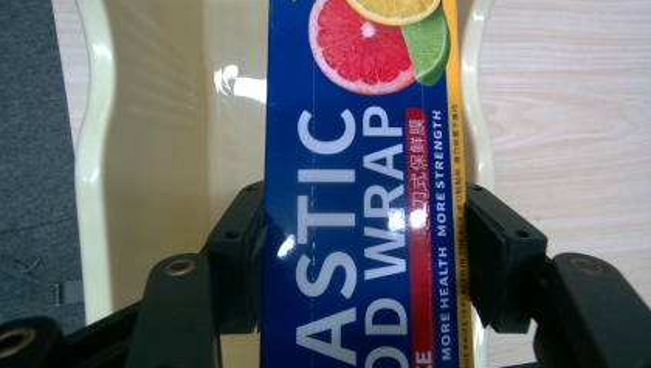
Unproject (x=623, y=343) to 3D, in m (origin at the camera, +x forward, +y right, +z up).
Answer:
(0.048, 0.043, -0.023)

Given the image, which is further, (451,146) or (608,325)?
(451,146)

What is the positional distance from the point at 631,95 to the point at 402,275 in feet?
1.26

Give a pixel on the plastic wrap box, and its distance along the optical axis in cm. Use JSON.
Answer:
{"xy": [358, 190], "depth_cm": 8.7}

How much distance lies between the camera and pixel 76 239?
925mm

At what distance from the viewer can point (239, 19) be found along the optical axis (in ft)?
0.89

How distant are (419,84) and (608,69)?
0.34 metres

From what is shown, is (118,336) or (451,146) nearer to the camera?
(118,336)

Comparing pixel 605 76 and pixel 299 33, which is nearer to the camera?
pixel 299 33

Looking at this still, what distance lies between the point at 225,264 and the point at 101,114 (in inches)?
3.90

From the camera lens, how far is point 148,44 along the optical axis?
0.17 m

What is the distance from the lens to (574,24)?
1.008ft

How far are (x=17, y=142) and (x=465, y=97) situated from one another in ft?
3.71

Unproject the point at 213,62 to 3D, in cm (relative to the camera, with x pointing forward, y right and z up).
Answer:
(27.0, -9.0, 9.7)

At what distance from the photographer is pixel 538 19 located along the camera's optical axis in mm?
302

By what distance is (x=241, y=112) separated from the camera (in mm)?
278

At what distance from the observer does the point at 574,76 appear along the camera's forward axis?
0.31m

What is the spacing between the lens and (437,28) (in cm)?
9.3
